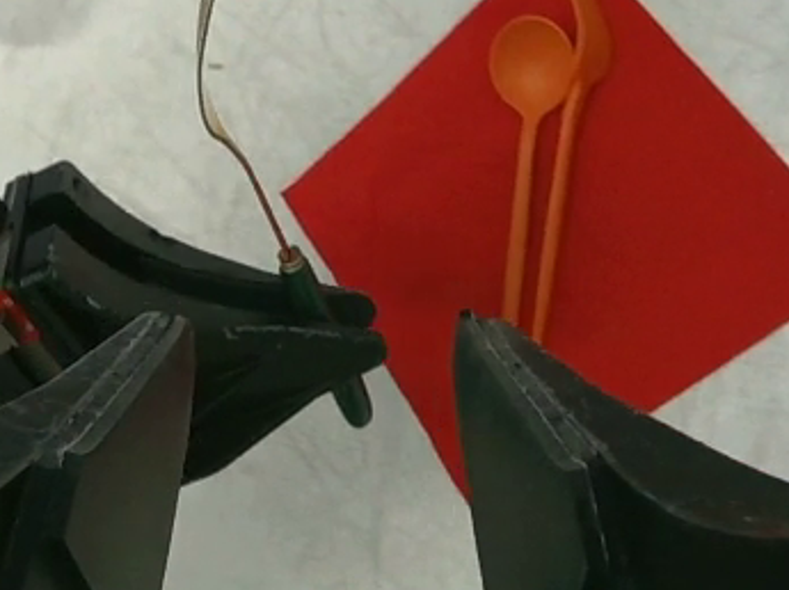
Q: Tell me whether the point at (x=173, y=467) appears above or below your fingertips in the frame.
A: below
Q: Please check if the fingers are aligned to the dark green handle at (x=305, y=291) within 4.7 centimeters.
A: nope
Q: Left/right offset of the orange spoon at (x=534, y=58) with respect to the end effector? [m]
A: right: 0.099
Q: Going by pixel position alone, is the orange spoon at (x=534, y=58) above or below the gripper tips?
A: above
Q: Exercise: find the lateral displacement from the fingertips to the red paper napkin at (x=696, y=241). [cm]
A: right: 15.8
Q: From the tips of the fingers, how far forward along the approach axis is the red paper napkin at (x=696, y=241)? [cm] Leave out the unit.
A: 14.9
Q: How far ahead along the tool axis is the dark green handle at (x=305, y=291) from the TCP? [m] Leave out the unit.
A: 0.088
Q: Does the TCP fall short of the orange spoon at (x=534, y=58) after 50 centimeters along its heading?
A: nope
